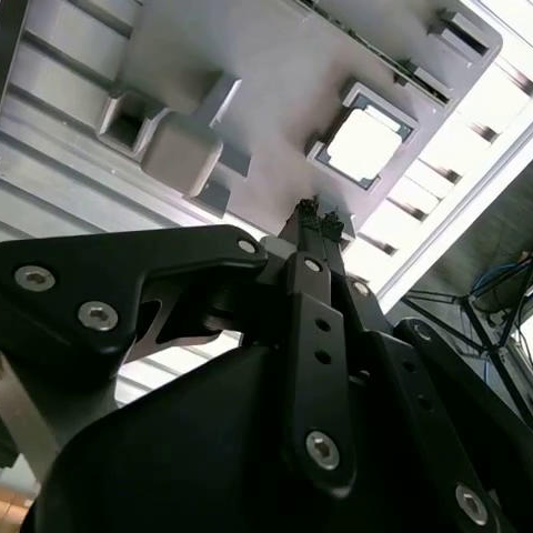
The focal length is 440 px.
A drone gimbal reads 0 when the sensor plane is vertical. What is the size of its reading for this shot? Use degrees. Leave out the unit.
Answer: 57
